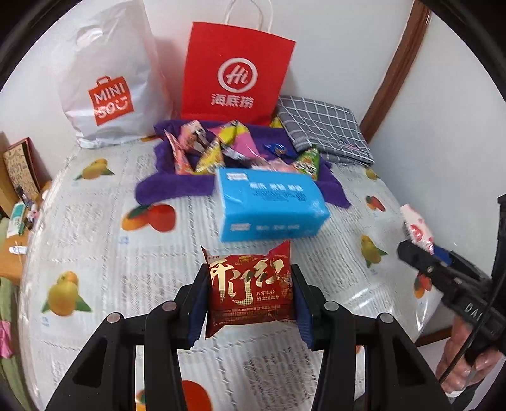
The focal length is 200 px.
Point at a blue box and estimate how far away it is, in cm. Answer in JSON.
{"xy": [259, 204], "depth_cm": 23.3}
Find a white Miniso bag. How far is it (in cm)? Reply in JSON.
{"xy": [120, 80], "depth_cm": 22.9}
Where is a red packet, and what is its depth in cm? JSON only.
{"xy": [252, 290], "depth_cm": 9.6}
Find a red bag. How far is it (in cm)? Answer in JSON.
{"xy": [236, 69], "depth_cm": 31.7}
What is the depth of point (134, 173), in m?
0.293
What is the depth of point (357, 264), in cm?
28.2
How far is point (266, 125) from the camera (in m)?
0.457
